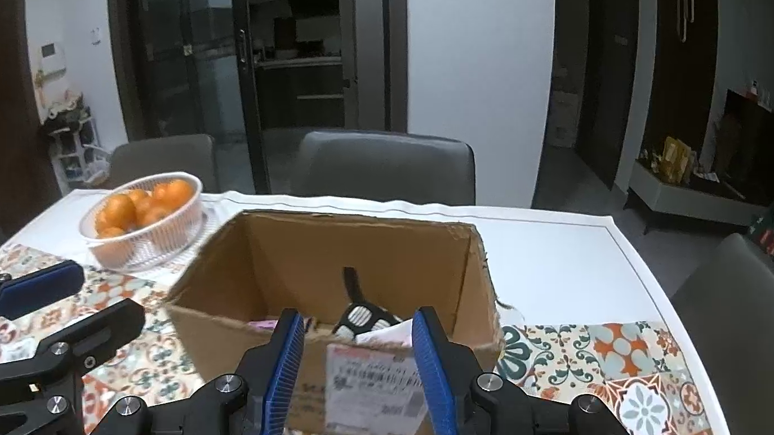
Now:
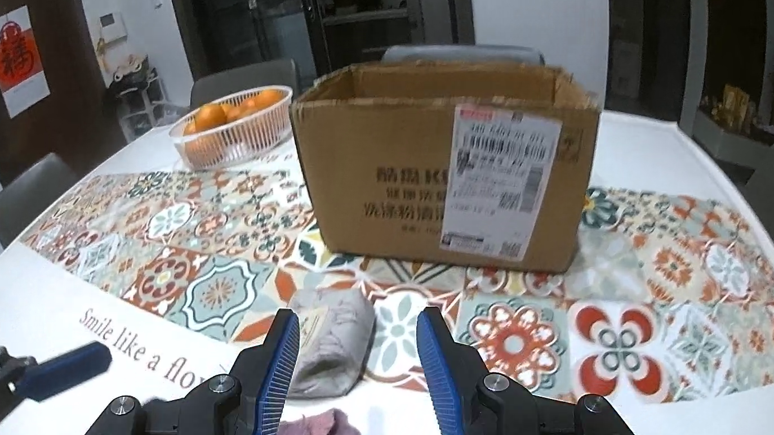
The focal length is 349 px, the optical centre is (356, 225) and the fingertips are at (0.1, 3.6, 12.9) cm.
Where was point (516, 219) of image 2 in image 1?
[400, 420]
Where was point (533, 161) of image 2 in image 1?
[416, 388]
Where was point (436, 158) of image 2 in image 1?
[312, 377]
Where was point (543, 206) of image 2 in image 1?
[428, 414]
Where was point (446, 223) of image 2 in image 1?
[329, 417]
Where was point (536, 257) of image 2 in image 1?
out of view
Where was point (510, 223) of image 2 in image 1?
[394, 422]
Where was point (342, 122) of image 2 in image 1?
[215, 335]
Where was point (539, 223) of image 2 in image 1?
[425, 423]
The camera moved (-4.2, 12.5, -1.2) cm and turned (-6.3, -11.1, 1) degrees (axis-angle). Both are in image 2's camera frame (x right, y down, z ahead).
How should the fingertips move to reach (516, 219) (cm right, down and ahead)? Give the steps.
Match in image 1: (400, 420)
Lens distortion: too large to triangulate
Estimated depth: about 24.7 cm
Right of the camera: about 12.2 cm
Down from the camera: about -0.5 cm
Offset = (right, down, depth) - fingertips = (12.2, -0.5, 24.7) - (0.1, 3.6, 12.9) = (12.1, -4.1, 11.8) cm
Would closing now pinch that exact spot? no
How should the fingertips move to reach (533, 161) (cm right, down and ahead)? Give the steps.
Match in image 1: (416, 388)
Lens distortion: too large to triangulate
Estimated depth: about 21.5 cm
Right of the camera: about 12.2 cm
Down from the camera: about -4.5 cm
Offset = (right, down, depth) - fingertips = (12.2, -4.5, 21.5) - (0.1, 3.6, 12.9) = (12.1, -8.1, 8.6) cm
Would closing now pinch that exact spot? no
